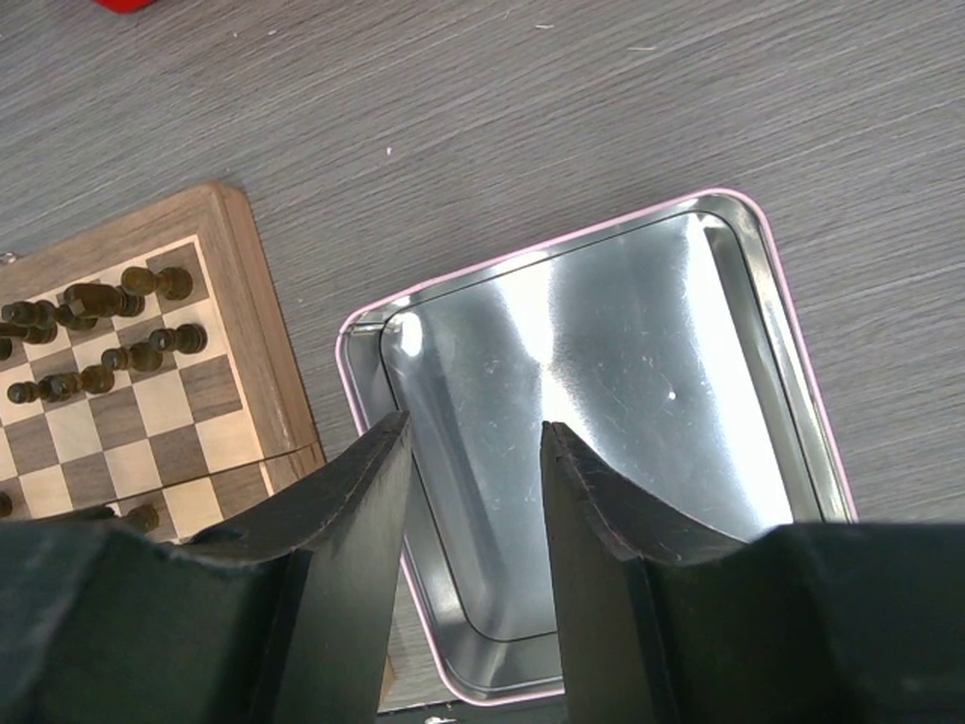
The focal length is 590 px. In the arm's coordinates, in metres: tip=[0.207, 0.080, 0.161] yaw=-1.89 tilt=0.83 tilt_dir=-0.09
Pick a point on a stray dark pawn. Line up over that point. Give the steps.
Stray dark pawn: at (88, 300)
Where the gripper would land: (550, 378)
Error right in the picture ≈ -0.212 m
Error up in the picture ≈ 0.035 m
Picture right, in the arm's axes = (cos(yaw), sin(yaw)) = (cos(-1.89), sin(-1.89)) = (-0.314, -0.949)
Picture up, in the arm's axes = (-sin(yaw), cos(yaw)) = (0.949, -0.314)
Move = error right * picture right + error up * picture up = -0.212 * (-0.314, -0.949) + 0.035 * (0.949, -0.314) = (0.100, 0.190) m
Goal = tip + move = (0.207, 0.080) + (0.100, 0.190) = (0.307, 0.270) m
Distance to move = sqrt(0.100^2 + 0.190^2) = 0.215 m
Lined up before the move (within 0.02 m)? 0.215 >= 0.02, so no
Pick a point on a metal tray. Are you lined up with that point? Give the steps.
Metal tray: at (641, 328)
Where the gripper would land: (550, 378)
Error right in the picture ≈ 0.043 m
Error up in the picture ≈ 0.026 m
Picture right, in the arm's axes = (cos(yaw), sin(yaw)) = (cos(-1.89), sin(-1.89)) = (-0.314, -0.949)
Picture up, in the arm's axes = (-sin(yaw), cos(yaw)) = (0.949, -0.314)
Move = error right * picture right + error up * picture up = 0.043 * (-0.314, -0.949) + 0.026 * (0.949, -0.314) = (0.011, -0.049) m
Goal = tip + move = (0.207, 0.080) + (0.011, -0.049) = (0.218, 0.031) m
Distance to move = sqrt(0.011^2 + (-0.049)^2) = 0.050 m
Lined up (within 0.02 m)? 0.050 >= 0.02, so no
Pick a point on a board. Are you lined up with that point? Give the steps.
Board: at (202, 436)
Where the gripper would land: (550, 378)
Error right in the picture ≈ -0.177 m
Error up in the picture ≈ -0.034 m
Picture right, in the arm's axes = (cos(yaw), sin(yaw)) = (cos(-1.89), sin(-1.89)) = (-0.314, -0.949)
Picture up, in the arm's axes = (-sin(yaw), cos(yaw)) = (0.949, -0.314)
Move = error right * picture right + error up * picture up = -0.177 * (-0.314, -0.949) + (-0.034) * (0.949, -0.314) = (0.023, 0.179) m
Goal = tip + move = (0.207, 0.080) + (0.023, 0.179) = (0.230, 0.259) m
Distance to move = sqrt(0.023^2 + 0.179^2) = 0.180 m
Lined up (within 0.02 m)? 0.180 >= 0.02, so no
